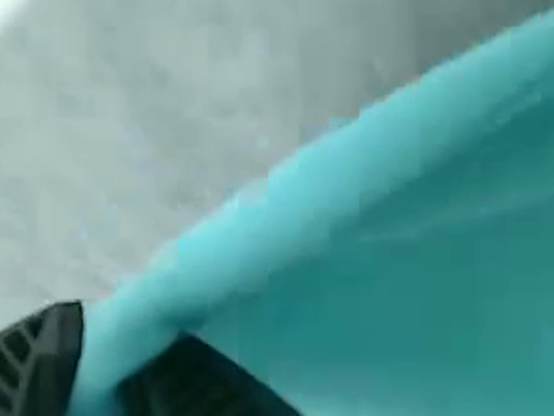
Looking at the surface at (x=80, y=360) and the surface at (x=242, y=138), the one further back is the surface at (x=242, y=138).
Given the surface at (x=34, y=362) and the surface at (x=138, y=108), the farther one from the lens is the surface at (x=138, y=108).
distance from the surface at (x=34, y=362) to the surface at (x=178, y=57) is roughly 0.283 m
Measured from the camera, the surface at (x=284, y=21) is 0.364 m away.
